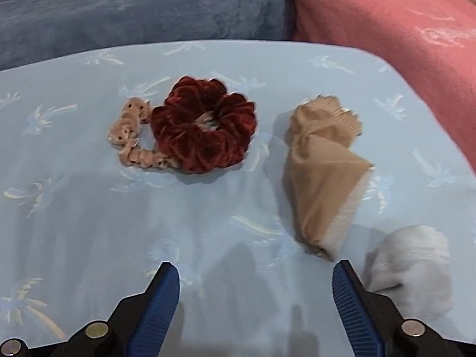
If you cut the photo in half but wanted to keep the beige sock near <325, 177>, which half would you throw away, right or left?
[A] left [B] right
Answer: A
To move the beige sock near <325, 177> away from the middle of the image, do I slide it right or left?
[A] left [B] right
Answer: B
